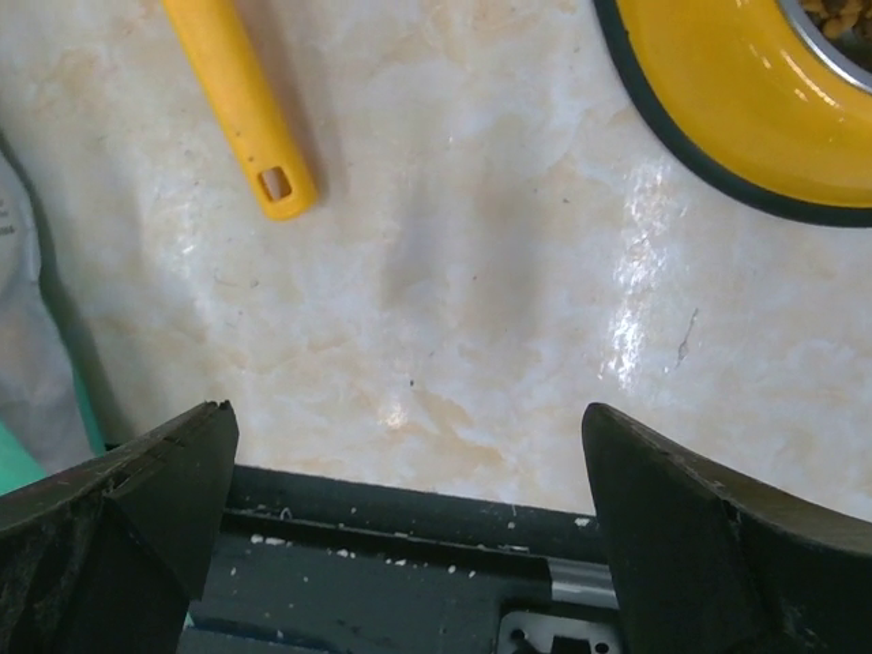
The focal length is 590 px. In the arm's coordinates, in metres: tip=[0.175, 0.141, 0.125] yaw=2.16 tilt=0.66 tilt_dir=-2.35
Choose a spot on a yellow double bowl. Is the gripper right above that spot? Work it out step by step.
Yellow double bowl: at (830, 149)
Where the gripper would land: (448, 319)
Error right in the image ≈ 0.130 m
Error up in the image ≈ 0.070 m
Image right, in the arm's axes = (cos(yaw), sin(yaw)) = (cos(2.16), sin(2.16)) = (-0.556, 0.831)
Image up, in the arm's axes = (-sin(yaw), cos(yaw)) = (-0.831, -0.556)
Move = error right × image right + error up × image up = 0.130 × (-0.556, 0.831) + 0.070 × (-0.831, -0.556) = (-0.130, 0.069) m
Goal = tip + move = (0.175, 0.141) + (-0.130, 0.069) = (0.045, 0.210) m
Length of the move = √((-0.130)² + 0.069²) = 0.147 m
Lined up (within 0.02 m)? 0.147 ≥ 0.02, so no
